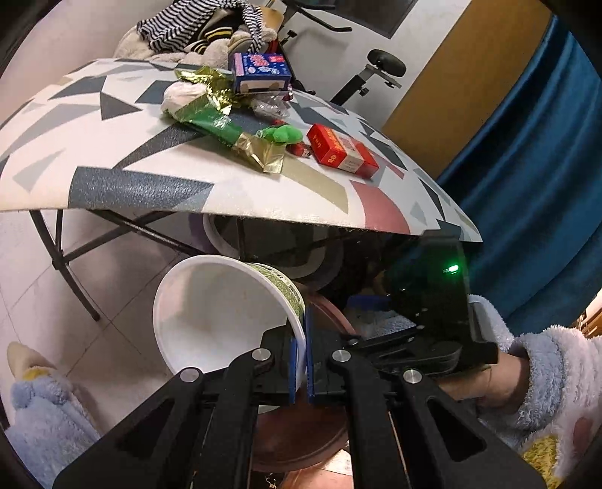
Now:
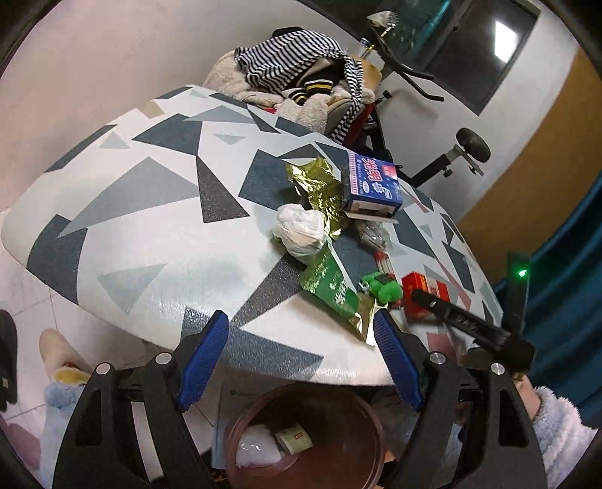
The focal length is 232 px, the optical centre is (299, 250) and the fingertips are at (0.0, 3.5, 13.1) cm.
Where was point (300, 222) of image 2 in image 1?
[181, 89]
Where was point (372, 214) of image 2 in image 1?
[262, 91]
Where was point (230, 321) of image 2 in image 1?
[113, 166]
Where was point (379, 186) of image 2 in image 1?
[266, 68]
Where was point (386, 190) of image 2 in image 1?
[273, 69]
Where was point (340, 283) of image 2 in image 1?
[221, 116]
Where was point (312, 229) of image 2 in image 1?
[192, 89]
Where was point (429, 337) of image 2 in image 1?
[353, 184]
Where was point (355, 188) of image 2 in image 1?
[240, 72]
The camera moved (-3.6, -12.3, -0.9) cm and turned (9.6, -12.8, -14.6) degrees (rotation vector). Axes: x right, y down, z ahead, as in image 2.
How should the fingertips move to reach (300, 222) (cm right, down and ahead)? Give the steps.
In image 1: (181, 89)
Lens distortion: too large to triangulate
Depth ≈ 22.4 cm
Right of the camera = (x - centre x) × depth / focal length = (300 - 299) × 22.4 / 232 = 0.1 cm
Down from the camera = (y - centre y) × depth / focal length = (222 - 250) × 22.4 / 232 = -2.7 cm
Offset = (right, down, depth) - fingertips = (0.1, -2.7, 22.4) - (0.0, 3.5, 13.1) = (0.1, -6.2, 9.3) cm
Between the fingers? no
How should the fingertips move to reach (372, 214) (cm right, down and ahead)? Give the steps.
In image 1: (262, 91)
Lens distortion: too large to triangulate
Depth ≈ 31.2 cm
Right of the camera ≈ 10.3 cm
Down from the camera ≈ -5.0 cm
Offset = (right, down, depth) - fingertips = (10.3, -5.0, 31.2) - (0.0, 3.5, 13.1) = (10.3, -8.5, 18.1) cm
Between the fingers? no
